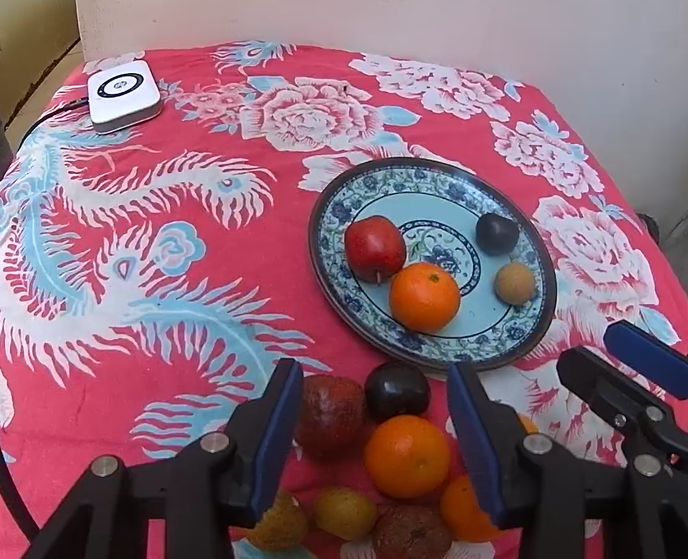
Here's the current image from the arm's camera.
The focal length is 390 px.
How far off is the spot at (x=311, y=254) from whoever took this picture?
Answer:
0.187 metres
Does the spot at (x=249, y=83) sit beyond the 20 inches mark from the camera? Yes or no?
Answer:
no
